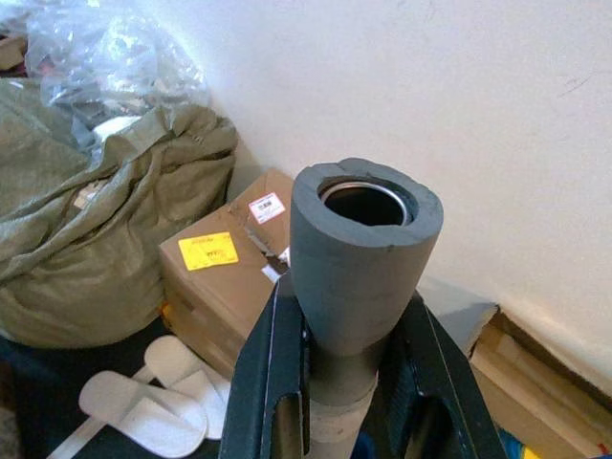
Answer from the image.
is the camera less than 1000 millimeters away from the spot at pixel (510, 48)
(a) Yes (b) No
a
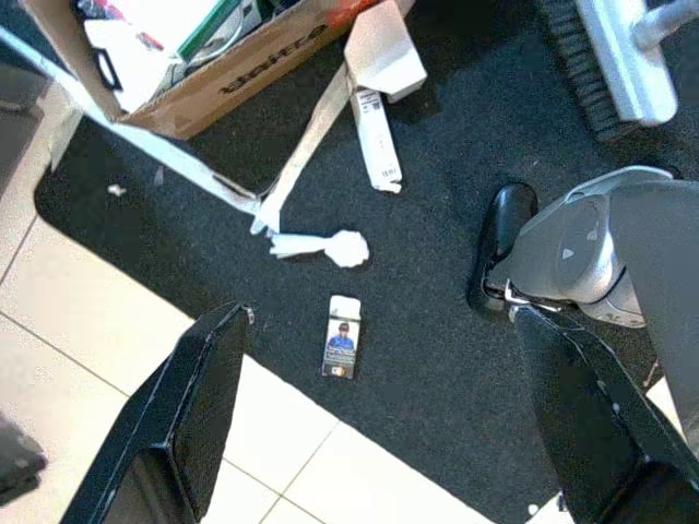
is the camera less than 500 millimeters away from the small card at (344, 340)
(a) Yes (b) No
b
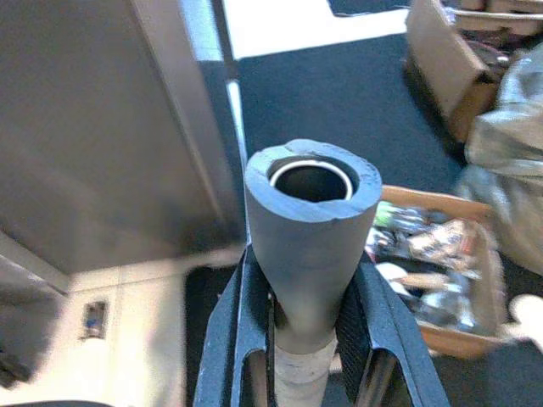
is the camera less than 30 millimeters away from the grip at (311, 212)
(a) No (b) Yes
a
